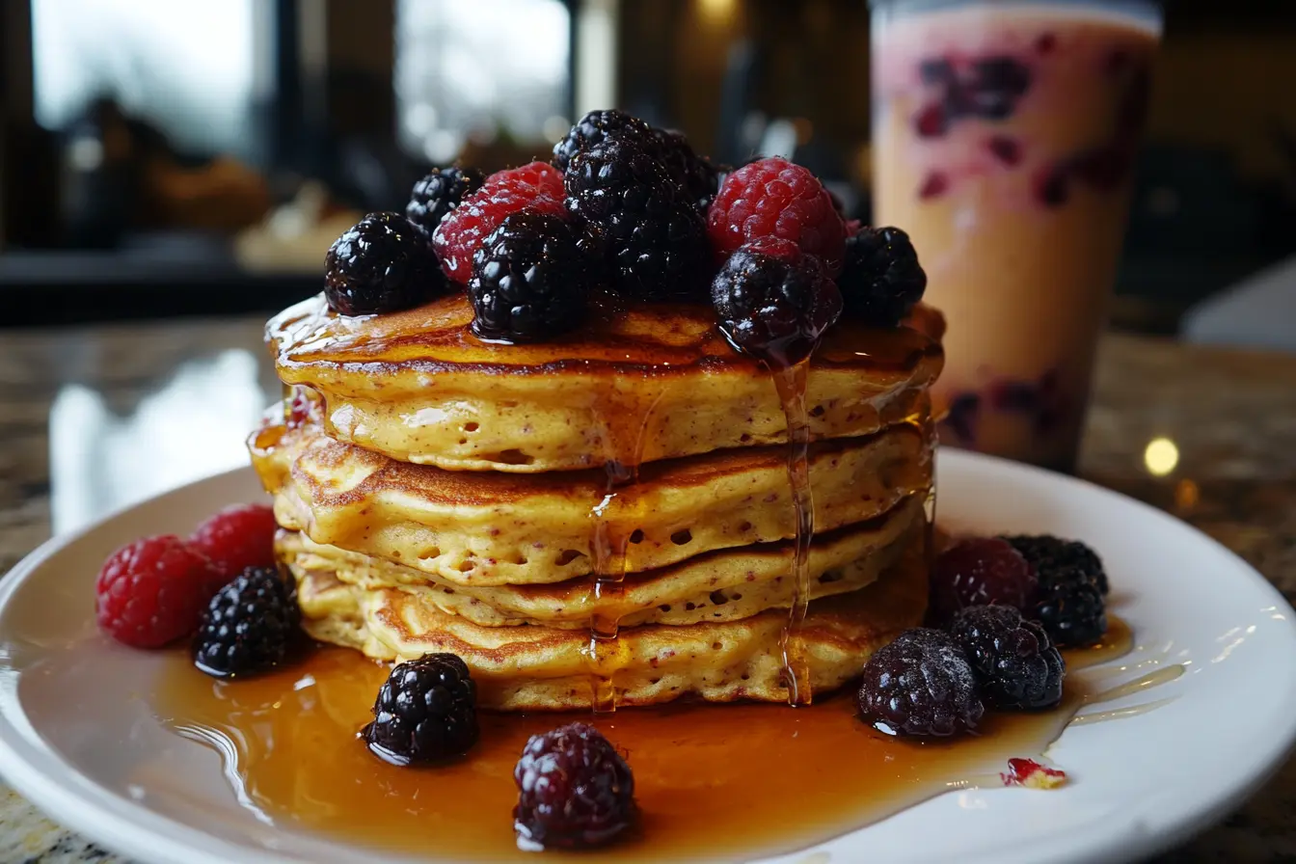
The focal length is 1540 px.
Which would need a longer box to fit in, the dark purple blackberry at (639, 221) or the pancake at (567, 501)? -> The pancake.
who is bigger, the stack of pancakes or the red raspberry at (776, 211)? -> The stack of pancakes.
